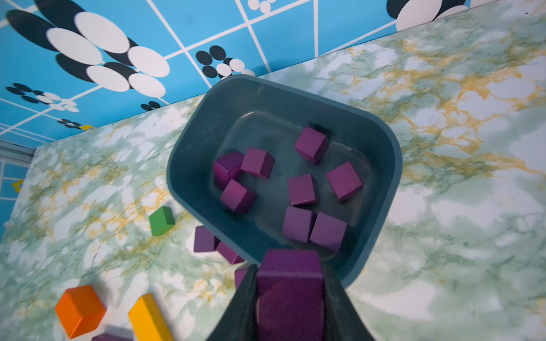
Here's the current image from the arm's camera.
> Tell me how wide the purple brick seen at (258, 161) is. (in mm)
approximately 39 millimeters
